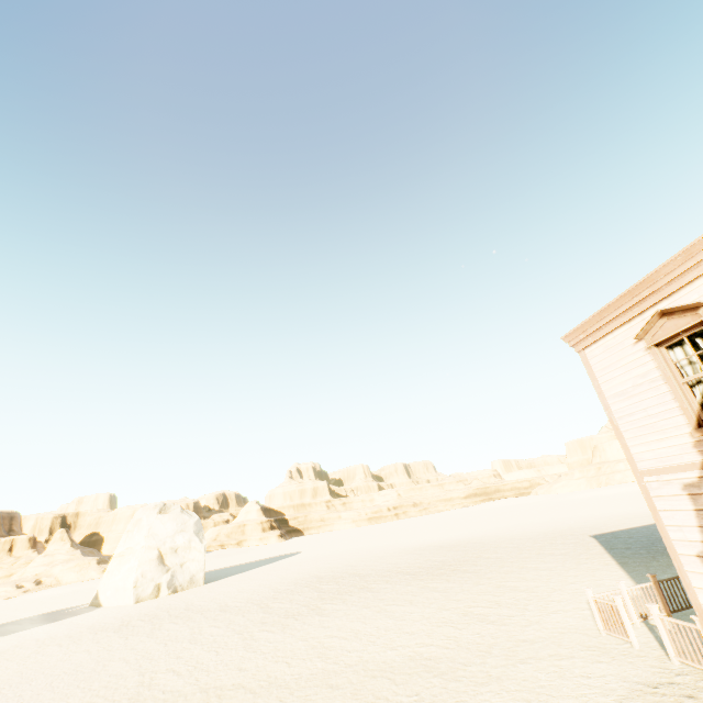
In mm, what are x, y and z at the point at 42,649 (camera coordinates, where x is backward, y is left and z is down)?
(-16719, 14707, 14185)

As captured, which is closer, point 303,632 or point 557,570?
point 303,632

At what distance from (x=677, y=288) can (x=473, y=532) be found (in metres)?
37.4

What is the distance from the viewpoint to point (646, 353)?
7.20m

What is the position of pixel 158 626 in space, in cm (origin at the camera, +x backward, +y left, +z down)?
(-1761, 966, 1378)

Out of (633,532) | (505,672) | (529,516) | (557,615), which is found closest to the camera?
(505,672)

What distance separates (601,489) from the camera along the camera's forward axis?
216 feet

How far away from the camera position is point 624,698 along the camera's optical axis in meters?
6.43

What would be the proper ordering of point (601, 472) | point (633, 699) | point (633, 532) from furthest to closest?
point (601, 472) → point (633, 532) → point (633, 699)

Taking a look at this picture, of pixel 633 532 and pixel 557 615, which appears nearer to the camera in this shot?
pixel 557 615

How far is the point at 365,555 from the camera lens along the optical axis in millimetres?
32469

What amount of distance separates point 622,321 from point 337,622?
14.2 m

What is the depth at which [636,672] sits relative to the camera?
7.15m

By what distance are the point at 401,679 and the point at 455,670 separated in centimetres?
131

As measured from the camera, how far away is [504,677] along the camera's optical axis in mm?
7781

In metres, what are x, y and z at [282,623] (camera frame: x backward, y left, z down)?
(-14.70, 2.87, 11.37)

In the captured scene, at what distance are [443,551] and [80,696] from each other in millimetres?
23008

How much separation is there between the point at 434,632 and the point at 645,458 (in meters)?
8.33

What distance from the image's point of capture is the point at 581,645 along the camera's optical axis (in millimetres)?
8672

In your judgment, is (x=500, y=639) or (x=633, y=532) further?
(x=633, y=532)

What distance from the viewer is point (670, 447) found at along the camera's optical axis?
6887mm

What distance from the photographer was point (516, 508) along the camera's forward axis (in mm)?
65688

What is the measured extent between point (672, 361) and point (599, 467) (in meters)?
89.8
